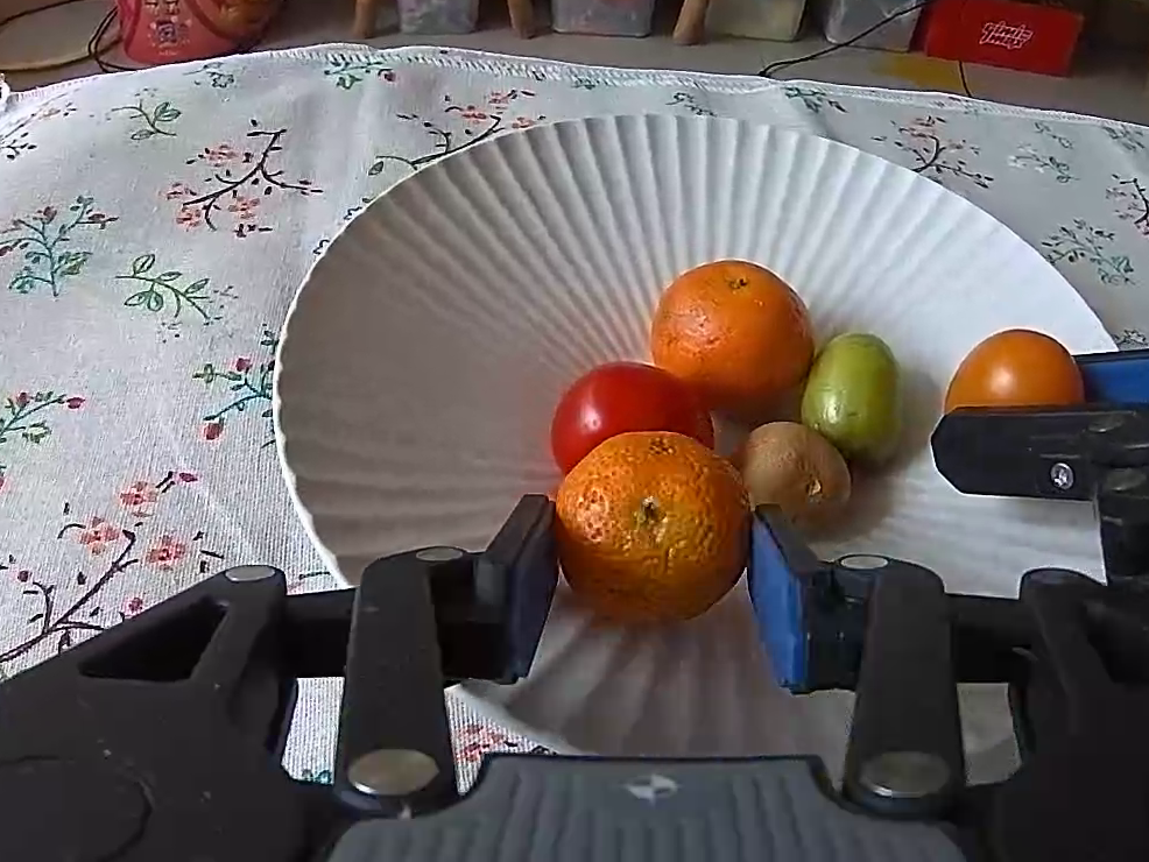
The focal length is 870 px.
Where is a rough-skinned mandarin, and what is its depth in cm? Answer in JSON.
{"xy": [653, 527], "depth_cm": 14.1}
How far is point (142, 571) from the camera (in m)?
0.17
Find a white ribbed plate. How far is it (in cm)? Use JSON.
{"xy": [467, 291], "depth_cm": 22.5}
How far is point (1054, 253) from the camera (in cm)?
32.6
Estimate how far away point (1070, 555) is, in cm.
17.1
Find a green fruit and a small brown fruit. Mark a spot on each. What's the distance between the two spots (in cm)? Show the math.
Green fruit: at (848, 396), depth ≈ 20.7 cm
Small brown fruit: at (795, 466), depth ≈ 19.2 cm
Gap in the image plane ≈ 2.1 cm
Depth gap = 20.7 − 19.2 = 1.5 cm
Total distance = √(gap in the image plane² + depth gap²) = √(2.1² + 1.5²) = 2.6 cm
